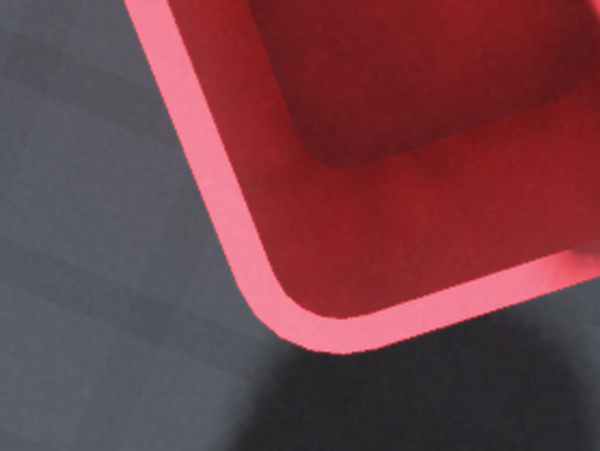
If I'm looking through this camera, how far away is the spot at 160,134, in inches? 10.0 inches.
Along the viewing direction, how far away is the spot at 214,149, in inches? 6.7 inches.
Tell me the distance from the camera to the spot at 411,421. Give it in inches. 10.7 inches.
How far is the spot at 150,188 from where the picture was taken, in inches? 10.1 inches.
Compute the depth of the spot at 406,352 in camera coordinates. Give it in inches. 10.5 inches.
